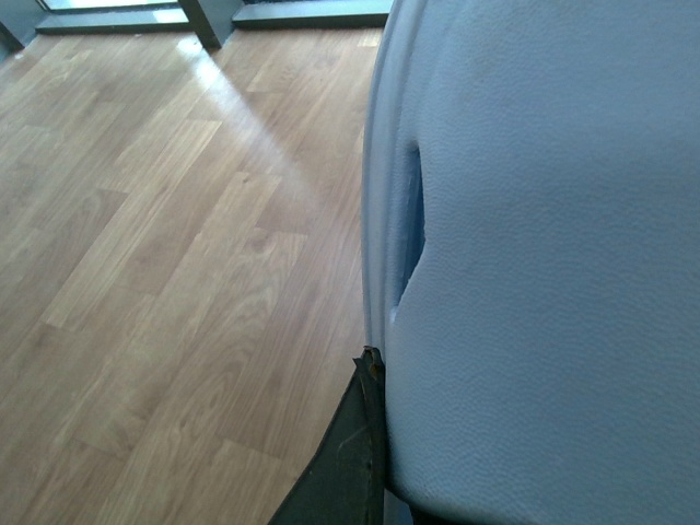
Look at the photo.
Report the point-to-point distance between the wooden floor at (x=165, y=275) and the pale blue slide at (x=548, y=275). Approx. 79.3 cm.
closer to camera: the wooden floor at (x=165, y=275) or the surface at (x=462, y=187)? The surface at (x=462, y=187).
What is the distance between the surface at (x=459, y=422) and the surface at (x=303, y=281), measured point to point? Approx. 62.2 cm.
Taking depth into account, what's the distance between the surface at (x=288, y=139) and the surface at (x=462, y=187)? Approx. 86.7 cm.
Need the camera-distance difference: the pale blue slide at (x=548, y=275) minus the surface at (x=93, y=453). Approx. -55.8 cm.
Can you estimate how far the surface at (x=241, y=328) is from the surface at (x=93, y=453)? Approx. 26.9 cm.
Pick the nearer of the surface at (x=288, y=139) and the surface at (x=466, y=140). The surface at (x=466, y=140).
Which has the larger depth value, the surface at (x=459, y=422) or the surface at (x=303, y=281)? The surface at (x=303, y=281).
